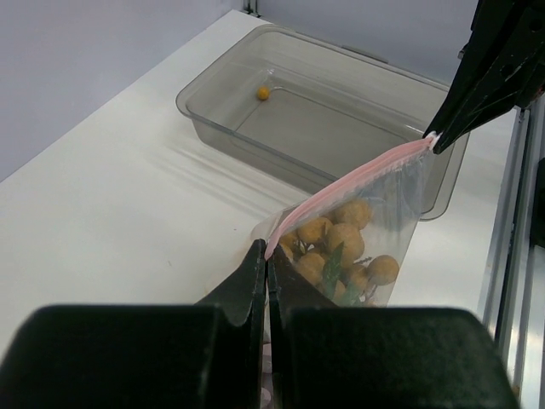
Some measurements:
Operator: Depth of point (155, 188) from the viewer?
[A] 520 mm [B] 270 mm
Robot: [A] 520 mm
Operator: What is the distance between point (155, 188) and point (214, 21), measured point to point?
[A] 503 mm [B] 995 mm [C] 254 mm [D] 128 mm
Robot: [A] 503 mm
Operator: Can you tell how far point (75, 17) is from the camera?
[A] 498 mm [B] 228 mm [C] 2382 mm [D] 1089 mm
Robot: [A] 498 mm
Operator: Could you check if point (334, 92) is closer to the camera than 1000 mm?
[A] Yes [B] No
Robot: [A] Yes
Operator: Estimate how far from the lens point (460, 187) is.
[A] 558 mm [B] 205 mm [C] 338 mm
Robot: [A] 558 mm
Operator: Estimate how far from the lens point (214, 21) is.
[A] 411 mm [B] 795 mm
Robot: [B] 795 mm
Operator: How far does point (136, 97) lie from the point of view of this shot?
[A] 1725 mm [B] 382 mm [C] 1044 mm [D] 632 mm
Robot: [D] 632 mm
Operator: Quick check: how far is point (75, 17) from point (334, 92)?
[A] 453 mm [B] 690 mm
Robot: [A] 453 mm
